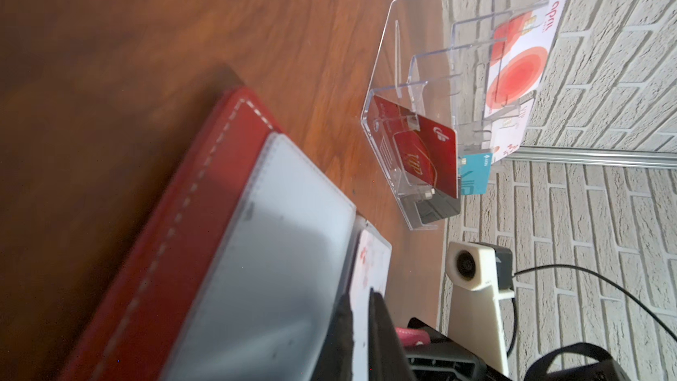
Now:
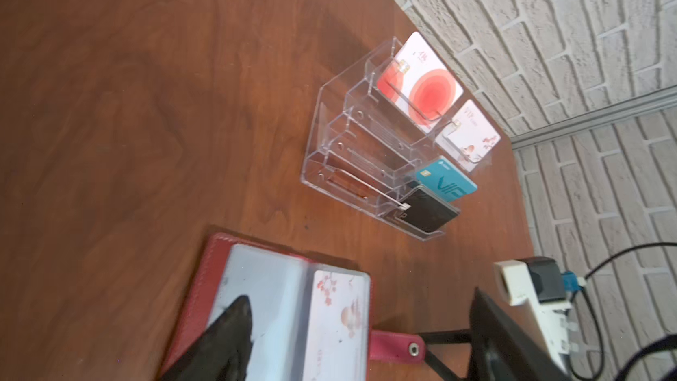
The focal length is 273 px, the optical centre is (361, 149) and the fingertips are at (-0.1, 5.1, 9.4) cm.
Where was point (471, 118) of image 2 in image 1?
[519, 119]
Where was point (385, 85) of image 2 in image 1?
[499, 42]
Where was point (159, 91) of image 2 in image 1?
out of view
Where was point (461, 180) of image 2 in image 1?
[482, 179]
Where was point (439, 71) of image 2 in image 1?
[541, 51]
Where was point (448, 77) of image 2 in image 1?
[542, 61]
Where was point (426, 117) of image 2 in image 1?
[496, 99]
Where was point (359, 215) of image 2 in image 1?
[387, 188]
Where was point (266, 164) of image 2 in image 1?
[337, 78]
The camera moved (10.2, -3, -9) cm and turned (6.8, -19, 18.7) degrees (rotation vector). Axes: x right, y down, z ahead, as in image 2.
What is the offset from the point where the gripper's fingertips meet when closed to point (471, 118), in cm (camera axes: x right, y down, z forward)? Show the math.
Same point in image 1: (519, 119)
Lens distortion: small
With the camera's turn undone = (519, 119) rotated by (-6.8, 19, -18.7) degrees = (648, 67)
Disparity in x = 648 - 471 = 177 px
Pixels from centre = 648 - 361 = 287 px
Depth = (focal length · move right - pixels from centre · move ahead) / disparity = (273 · 10.2 - 287 · (-9)) / 177 = (2784.6 - (-2583)) / 177 = 5367.6 / 177 = 30.3 cm
Right of the camera ≈ 12.2 cm
Down from the camera ≈ -3.2 cm
Offset = (right, down, depth) - fingertips = (12.2, -3.2, 30.3) - (-0.1, 5.1, 9.4) = (12.3, -8.3, 20.9) cm
If I closed now, would that point be between the fingertips? no
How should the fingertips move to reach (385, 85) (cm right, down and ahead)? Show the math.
Same point in image 1: (499, 42)
Lens distortion: small
With the camera's turn undone = (499, 42) rotated by (-6.8, 19, -18.7) degrees = (577, -3)
Disparity in x = 577 - 385 = 192 px
Pixels from centre = 577 - 361 = 216 px
Depth = (focal length · move right - pixels from centre · move ahead) / disparity = (273 · 10.2 - 216 · (-9)) / 192 = (2784.6 - (-1944)) / 192 = 4728.6 / 192 = 24.6 cm
Right of the camera ≈ 2.2 cm
Down from the camera ≈ -5.3 cm
Offset = (right, down, depth) - fingertips = (2.2, -5.3, 24.6) - (-0.1, 5.1, 9.4) = (2.3, -10.4, 15.2) cm
If I closed now, would that point be between the fingertips? no
